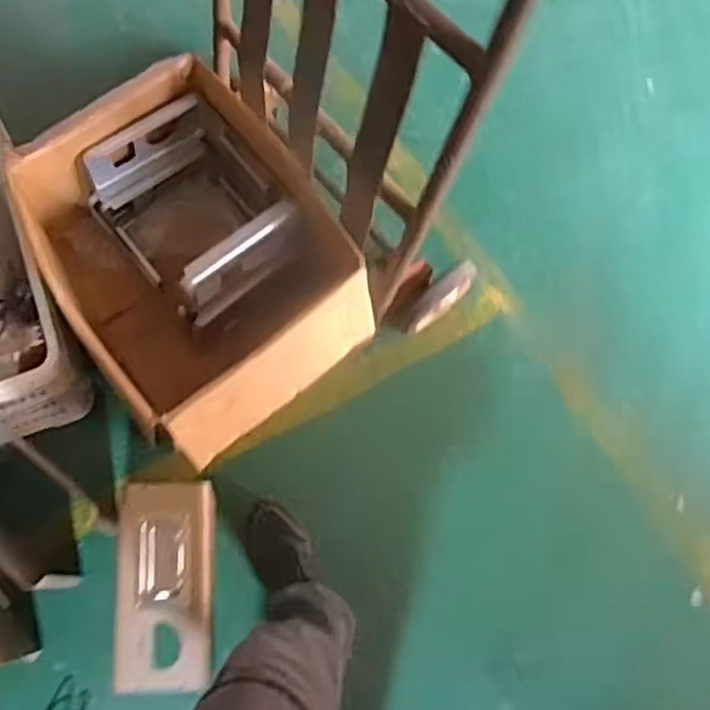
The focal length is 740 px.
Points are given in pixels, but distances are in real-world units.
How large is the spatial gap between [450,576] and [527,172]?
32.69 inches

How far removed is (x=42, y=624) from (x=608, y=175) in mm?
1470

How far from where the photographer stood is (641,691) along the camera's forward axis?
1.48 meters

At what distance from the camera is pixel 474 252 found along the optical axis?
1606 mm

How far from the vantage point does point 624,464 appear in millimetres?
1577

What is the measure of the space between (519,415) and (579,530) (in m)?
0.23

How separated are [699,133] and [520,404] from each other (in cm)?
77.9

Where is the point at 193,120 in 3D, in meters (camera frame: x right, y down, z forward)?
(-0.317, -0.460, 1.369)

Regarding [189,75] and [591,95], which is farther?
[591,95]

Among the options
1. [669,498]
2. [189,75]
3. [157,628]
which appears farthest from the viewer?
[669,498]

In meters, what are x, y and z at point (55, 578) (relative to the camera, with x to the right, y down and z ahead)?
(-0.538, 0.392, 1.316)

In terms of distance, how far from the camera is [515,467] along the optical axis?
1.56m

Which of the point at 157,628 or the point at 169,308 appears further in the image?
the point at 169,308

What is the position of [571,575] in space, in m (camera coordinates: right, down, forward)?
(0.378, 0.389, 1.528)

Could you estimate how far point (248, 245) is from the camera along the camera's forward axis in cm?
129.7

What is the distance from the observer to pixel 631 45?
1.80m

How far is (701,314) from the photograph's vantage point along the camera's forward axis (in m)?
1.66

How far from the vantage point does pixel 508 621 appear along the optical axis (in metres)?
1.49

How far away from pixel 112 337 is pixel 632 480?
103.6 centimetres

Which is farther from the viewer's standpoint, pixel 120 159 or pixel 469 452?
pixel 469 452

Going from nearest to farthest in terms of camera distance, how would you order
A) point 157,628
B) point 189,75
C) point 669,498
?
1. point 157,628
2. point 189,75
3. point 669,498

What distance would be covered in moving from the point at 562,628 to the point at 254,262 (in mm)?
859

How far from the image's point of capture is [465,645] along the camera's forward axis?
1.45 m
